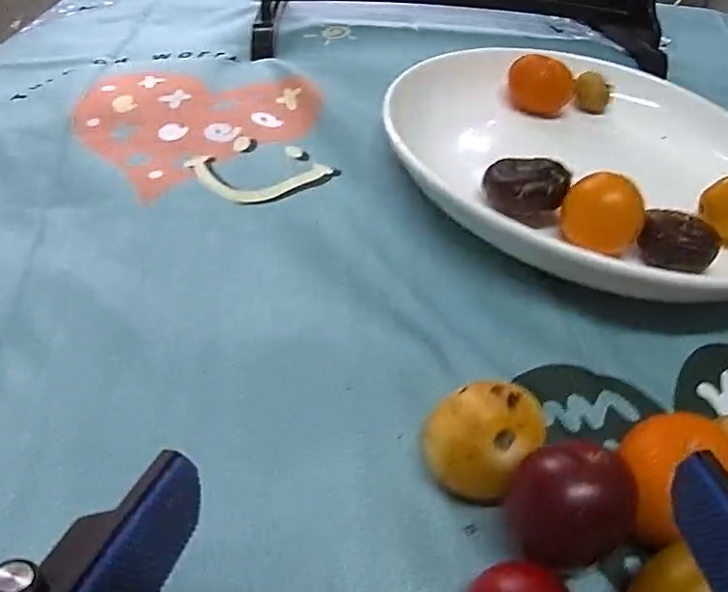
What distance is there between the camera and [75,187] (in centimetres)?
28.0

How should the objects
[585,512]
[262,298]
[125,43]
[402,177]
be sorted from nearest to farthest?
1. [585,512]
2. [262,298]
3. [402,177]
4. [125,43]

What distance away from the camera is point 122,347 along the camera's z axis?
8.48 inches

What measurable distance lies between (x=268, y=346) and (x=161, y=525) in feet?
0.416

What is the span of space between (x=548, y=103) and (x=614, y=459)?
27.1cm

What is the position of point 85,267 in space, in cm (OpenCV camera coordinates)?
(-12.5, -1.2, 24.3)

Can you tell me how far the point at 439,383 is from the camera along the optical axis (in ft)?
0.699

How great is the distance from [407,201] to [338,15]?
29.2cm

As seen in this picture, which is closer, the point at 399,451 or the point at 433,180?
the point at 399,451

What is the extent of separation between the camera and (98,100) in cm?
33.1

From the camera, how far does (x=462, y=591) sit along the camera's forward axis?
0.159 meters

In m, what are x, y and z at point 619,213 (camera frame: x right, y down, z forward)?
(0.109, -0.035, 0.235)

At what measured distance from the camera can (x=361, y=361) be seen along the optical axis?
0.218 meters

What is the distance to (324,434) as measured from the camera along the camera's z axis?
0.197 m

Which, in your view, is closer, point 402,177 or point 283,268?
point 283,268

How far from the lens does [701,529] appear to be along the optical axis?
0.091 m

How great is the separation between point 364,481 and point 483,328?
0.083 metres

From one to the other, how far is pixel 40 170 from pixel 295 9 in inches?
12.47

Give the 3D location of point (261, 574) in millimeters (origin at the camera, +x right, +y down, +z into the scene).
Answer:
(-32, 82, 160)

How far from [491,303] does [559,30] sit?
41.6 centimetres

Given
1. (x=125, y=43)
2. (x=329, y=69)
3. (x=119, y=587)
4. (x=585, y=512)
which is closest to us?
(x=119, y=587)

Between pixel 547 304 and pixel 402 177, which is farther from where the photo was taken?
pixel 402 177

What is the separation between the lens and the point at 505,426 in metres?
0.168
